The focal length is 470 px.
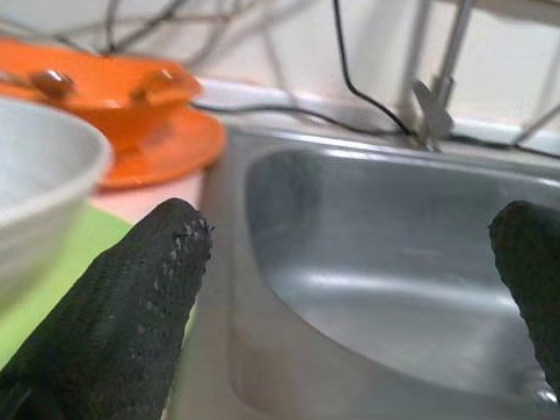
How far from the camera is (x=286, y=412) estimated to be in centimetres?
16.3

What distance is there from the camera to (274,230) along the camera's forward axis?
19.10 inches

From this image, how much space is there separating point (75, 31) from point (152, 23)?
0.323 feet

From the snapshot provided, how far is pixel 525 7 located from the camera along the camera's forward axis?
0.55 metres

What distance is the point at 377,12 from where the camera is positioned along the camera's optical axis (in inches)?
21.34

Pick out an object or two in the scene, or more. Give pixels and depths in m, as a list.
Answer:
- chrome tap (442, 89): 0.523 m

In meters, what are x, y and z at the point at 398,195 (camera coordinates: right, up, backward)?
(0.134, 0.016, -0.523)

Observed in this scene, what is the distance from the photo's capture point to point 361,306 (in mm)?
526

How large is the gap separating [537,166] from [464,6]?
216 millimetres

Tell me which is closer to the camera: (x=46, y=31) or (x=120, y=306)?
(x=120, y=306)

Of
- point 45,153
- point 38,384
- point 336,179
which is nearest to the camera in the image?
point 38,384

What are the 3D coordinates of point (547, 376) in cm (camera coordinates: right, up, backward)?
(4.7, -2.9, -8.0)

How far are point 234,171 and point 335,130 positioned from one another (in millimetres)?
208

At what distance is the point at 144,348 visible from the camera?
7.1 centimetres

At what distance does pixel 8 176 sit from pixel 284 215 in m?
0.31

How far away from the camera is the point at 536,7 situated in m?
0.55

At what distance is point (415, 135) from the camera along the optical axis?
22.06 inches

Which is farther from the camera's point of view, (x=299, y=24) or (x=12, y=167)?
(x=299, y=24)
